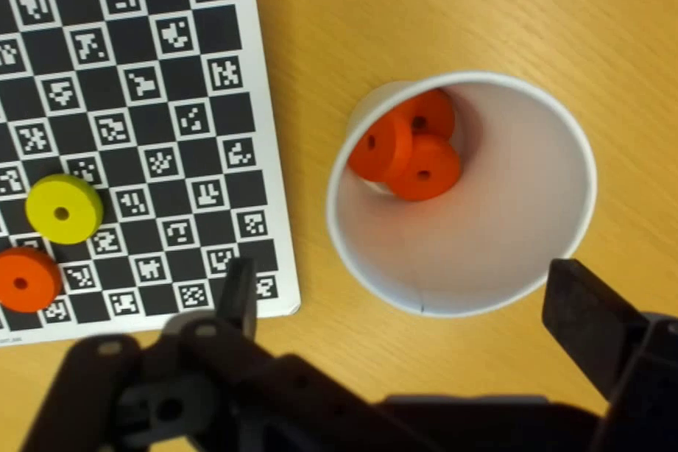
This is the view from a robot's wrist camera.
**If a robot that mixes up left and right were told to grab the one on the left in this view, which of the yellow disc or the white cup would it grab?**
the white cup

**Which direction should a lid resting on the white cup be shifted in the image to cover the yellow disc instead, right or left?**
left

